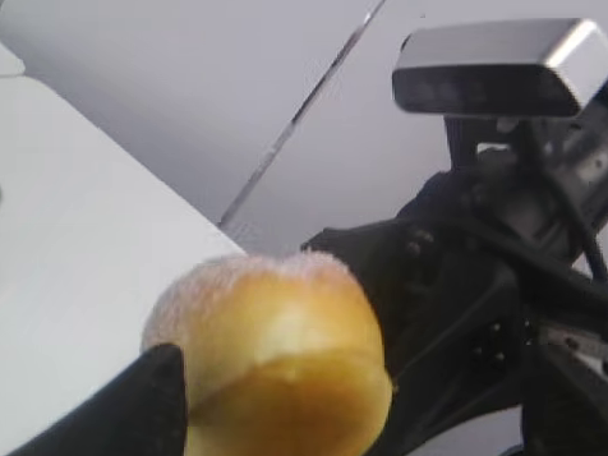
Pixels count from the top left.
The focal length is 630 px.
Estimate the straight-line distance from the gripper tips to the bread.
=> 1.7 cm
